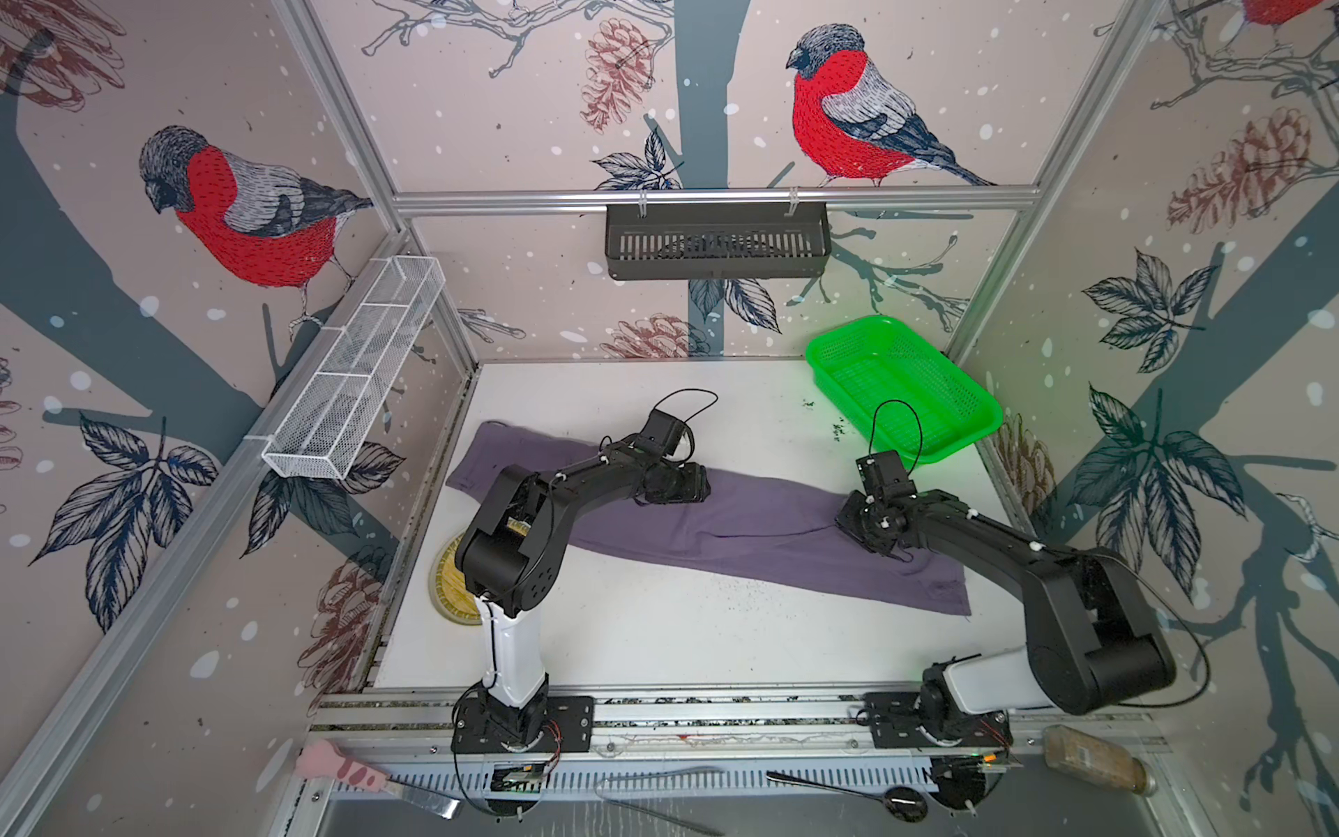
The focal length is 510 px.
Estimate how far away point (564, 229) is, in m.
1.050
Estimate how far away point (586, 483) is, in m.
0.592
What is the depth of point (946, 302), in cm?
117.3
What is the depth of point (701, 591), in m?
0.885
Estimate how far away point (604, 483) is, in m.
0.635
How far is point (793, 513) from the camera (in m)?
0.965
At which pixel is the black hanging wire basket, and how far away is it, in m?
(719, 240), 1.089 m
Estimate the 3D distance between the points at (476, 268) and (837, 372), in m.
0.856
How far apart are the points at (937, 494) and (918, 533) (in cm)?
6.9
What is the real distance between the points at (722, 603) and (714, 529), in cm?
12.8
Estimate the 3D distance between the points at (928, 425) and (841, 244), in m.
0.435
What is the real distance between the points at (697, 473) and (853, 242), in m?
0.591
